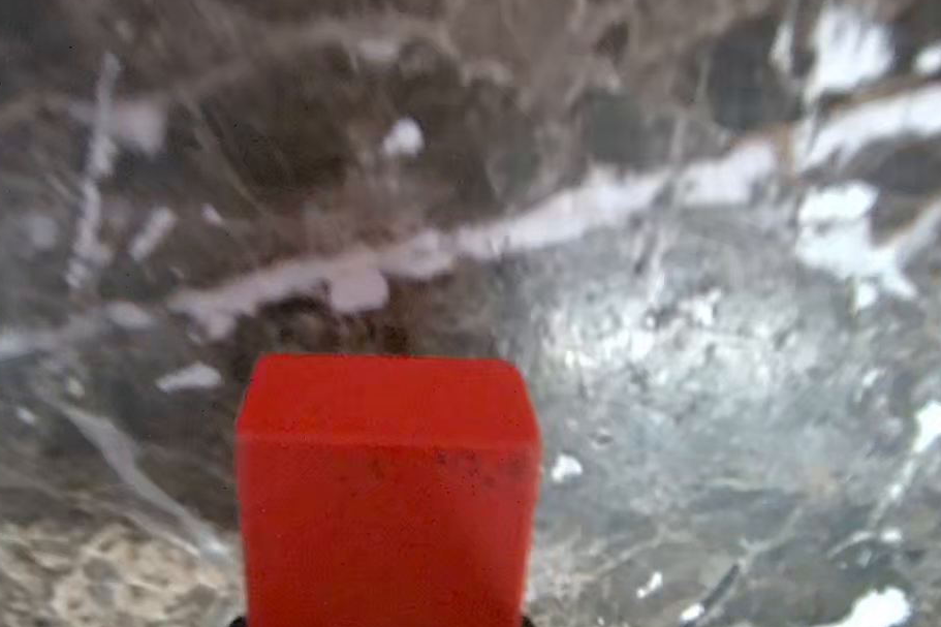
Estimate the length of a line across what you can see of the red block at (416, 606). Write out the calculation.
True size ≈ 2.8 cm
Edge pixels: (248, 602), (520, 610)
Size in the image = sqrt((520 - 248)^2 + (610 - 602)^2) = 272 px
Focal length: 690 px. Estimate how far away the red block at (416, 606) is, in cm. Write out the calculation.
Distance from the camera = focal length * true size / size in the image = 690 * 2.8 / 272 = 7.1 cm
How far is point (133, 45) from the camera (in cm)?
8.6
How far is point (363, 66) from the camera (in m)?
0.086
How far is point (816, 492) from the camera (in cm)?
10.7
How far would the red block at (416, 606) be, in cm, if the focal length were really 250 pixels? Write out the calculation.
Distance from the camera = focal length * true size / size in the image = 250 * 2.8 / 272 = 2.6 cm
